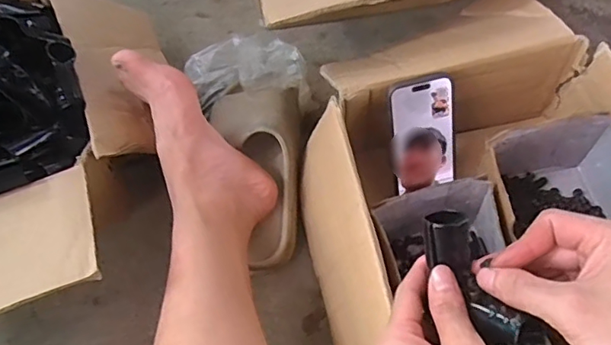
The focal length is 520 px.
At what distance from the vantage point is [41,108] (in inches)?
21.28

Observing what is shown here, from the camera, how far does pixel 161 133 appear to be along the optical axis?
535mm

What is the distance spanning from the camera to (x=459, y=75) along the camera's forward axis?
21.95 inches

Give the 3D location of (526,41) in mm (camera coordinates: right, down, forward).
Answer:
(237, -140, 563)

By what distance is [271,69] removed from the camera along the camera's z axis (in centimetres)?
65.4

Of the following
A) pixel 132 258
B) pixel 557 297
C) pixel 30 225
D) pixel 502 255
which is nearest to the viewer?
pixel 557 297

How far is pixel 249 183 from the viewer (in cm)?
55.4

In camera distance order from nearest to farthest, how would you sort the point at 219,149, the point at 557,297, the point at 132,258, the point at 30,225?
the point at 557,297 < the point at 30,225 < the point at 219,149 < the point at 132,258

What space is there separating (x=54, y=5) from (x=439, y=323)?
55.5 centimetres

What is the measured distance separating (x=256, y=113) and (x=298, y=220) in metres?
0.132

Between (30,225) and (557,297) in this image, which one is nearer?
(557,297)

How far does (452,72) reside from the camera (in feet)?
1.814

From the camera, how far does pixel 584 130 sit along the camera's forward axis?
55.4cm

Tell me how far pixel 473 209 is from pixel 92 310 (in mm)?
429

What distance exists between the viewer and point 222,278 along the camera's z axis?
1.555 ft

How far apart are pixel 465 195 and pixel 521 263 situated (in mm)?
211

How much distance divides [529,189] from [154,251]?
0.445 m

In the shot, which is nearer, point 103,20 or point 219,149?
point 219,149

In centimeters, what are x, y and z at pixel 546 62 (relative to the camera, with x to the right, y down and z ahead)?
(26.4, -12.1, 57.5)

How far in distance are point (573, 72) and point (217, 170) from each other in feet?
1.347

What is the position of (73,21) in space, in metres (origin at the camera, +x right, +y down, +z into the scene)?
(-0.272, -0.176, 0.615)

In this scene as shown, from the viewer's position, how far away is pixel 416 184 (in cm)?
59.9
